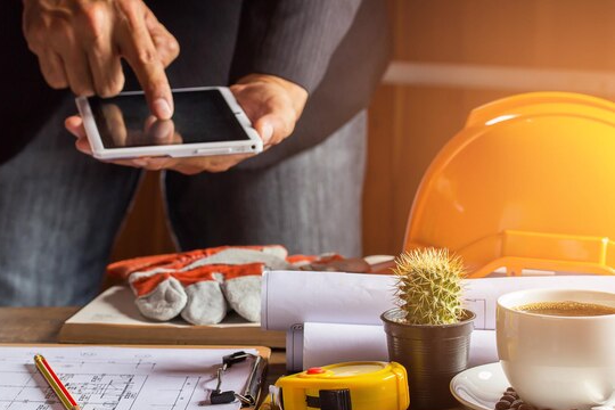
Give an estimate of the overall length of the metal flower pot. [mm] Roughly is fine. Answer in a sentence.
The length of the metal flower pot is about 70 mm.
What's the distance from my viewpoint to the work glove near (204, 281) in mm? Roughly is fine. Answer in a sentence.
The estimated depth of the work glove near (204, 281) from the camera is 1186 mm.
